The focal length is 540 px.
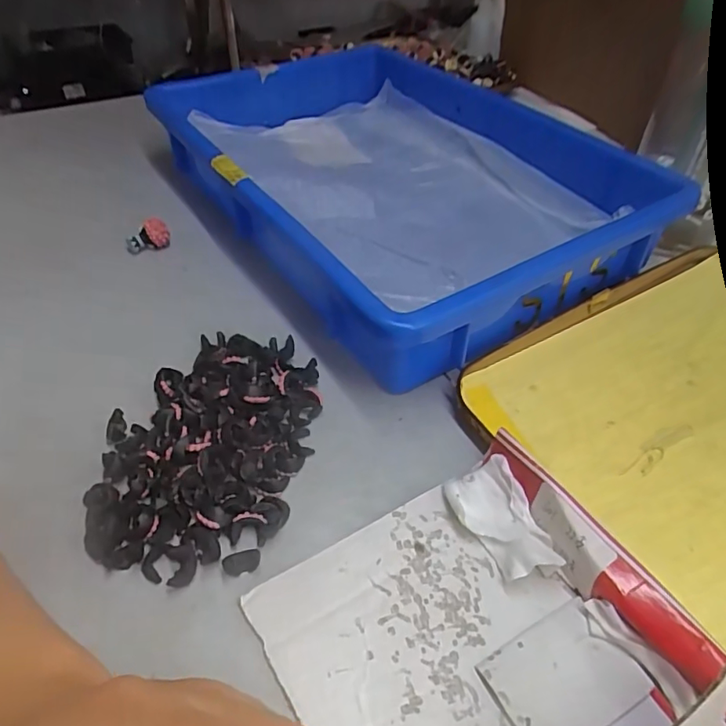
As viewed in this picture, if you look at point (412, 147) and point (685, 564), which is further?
point (412, 147)

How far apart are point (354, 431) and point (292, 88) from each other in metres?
0.37

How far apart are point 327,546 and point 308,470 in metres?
0.04

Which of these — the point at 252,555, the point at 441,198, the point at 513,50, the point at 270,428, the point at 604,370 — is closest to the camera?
the point at 252,555

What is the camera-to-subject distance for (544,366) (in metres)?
0.31

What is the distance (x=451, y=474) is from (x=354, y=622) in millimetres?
81

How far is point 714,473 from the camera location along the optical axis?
259mm

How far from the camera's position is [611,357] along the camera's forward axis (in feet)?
1.03

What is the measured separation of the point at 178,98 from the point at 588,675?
1.564 feet

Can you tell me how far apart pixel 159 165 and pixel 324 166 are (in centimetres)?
15.9

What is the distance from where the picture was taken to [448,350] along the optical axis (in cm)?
28.6

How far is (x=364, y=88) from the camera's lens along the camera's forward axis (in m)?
0.53

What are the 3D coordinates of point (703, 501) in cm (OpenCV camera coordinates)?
(15.8, 6.4, 24.9)

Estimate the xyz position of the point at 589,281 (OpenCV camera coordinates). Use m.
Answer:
(0.142, -0.051, 0.338)

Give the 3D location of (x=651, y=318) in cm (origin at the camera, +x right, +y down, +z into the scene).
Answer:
(17.9, -2.7, 33.3)

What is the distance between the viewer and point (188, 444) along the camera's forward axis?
0.26 meters

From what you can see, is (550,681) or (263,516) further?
(263,516)

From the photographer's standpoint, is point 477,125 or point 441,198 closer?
point 441,198

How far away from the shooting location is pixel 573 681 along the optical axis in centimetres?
19.4

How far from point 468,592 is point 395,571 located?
3.1 centimetres

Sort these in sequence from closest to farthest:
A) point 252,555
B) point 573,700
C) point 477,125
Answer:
point 573,700 < point 252,555 < point 477,125

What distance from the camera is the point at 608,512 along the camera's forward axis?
248mm

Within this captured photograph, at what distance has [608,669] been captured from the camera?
196 millimetres
